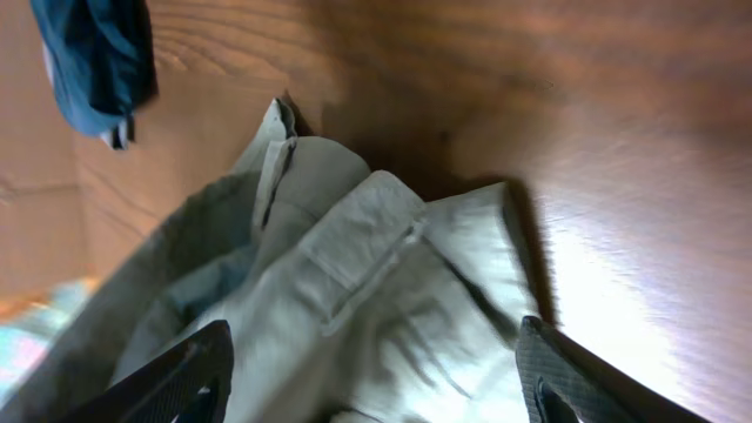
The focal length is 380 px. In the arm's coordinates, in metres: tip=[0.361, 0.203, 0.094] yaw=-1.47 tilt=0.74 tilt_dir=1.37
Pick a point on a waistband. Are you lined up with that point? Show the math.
Waistband: pixel (351, 235)
Where the gripper would land, going straight down: (520, 252)
Error right in the image ~ -0.058 m
Error up in the image ~ 0.007 m
Image right, in the arm's axes = (cos(yaw), sin(yaw)) = (cos(-1.47), sin(-1.47)) = (0.101, -0.995)
Image up, in the arm's axes = (-sin(yaw), cos(yaw)) = (0.995, 0.101)
Move = error right * image right + error up * image up = -0.058 * (0.101, -0.995) + 0.007 * (0.995, 0.101) = (0.001, 0.058) m
Target = tip + move = (0.361, 0.203) + (0.001, 0.058) = (0.362, 0.261) m
Distance to move = sqrt(0.001**2 + 0.058**2) = 0.058 m
Lined up (within 0.02 m)? 0.058 >= 0.02, so no
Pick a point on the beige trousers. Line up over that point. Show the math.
Beige trousers: pixel (400, 329)
Where the gripper would land, going straight down: (520, 252)
Error right in the image ~ -0.053 m
Error up in the image ~ -0.051 m
Image right, in the arm's axes = (cos(yaw), sin(yaw)) = (cos(-1.47), sin(-1.47)) = (0.101, -0.995)
Image up, in the arm's axes = (-sin(yaw), cos(yaw)) = (0.995, 0.101)
Move = error right * image right + error up * image up = -0.053 * (0.101, -0.995) + (-0.051) * (0.995, 0.101) = (-0.056, 0.048) m
Target = tip + move = (0.361, 0.203) + (-0.056, 0.048) = (0.305, 0.251) m
Distance to move = sqrt((-0.056)**2 + 0.048**2) = 0.074 m
Lined up to begin with (within 0.02 m)? 0.074 >= 0.02, so no
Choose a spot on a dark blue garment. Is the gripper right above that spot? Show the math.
Dark blue garment: pixel (101, 59)
Where the gripper would land, going straight down: (520, 252)
Error right in the image ~ -0.420 m
Error up in the image ~ 0.119 m
Image right, in the arm's axes = (cos(yaw), sin(yaw)) = (cos(-1.47), sin(-1.47)) = (0.101, -0.995)
Image up, in the arm's axes = (-sin(yaw), cos(yaw)) = (0.995, 0.101)
Move = error right * image right + error up * image up = -0.420 * (0.101, -0.995) + 0.119 * (0.995, 0.101) = (0.076, 0.430) m
Target = tip + move = (0.361, 0.203) + (0.076, 0.430) = (0.437, 0.633) m
Distance to move = sqrt(0.076**2 + 0.430**2) = 0.437 m
Lined up (within 0.02 m)? 0.437 >= 0.02, so no
